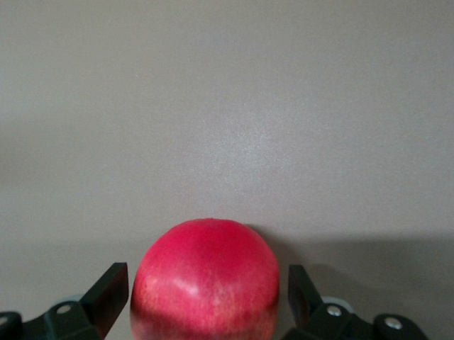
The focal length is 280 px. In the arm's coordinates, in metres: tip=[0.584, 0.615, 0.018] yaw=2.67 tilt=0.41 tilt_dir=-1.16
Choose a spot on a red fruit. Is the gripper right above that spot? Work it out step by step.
Red fruit: pixel (207, 281)
Going straight down, the gripper lands at: (210, 270)
Error right in the picture ≈ 0.019 m
Error up in the picture ≈ 0.006 m (as if seen from straight overhead; perspective puts the point's pixel below the landing spot)
Picture right, in the arm's axes = (cos(yaw), sin(yaw)) = (cos(2.67), sin(2.67)) = (-0.891, 0.454)
Picture up, in the arm's axes = (-sin(yaw), cos(yaw)) = (-0.454, -0.891)
Move = error right · picture right + error up · picture up = 0.019 · (-0.891, 0.454) + 0.006 · (-0.454, -0.891) = (-0.020, 0.003) m
Target = tip + move = (0.584, 0.615) + (-0.020, 0.003) = (0.564, 0.618) m
Length of the move = √((-0.020)² + 0.003²) = 0.02022 m
Lined up (within 0.02 m)? 0.02022 ≥ 0.02, so no
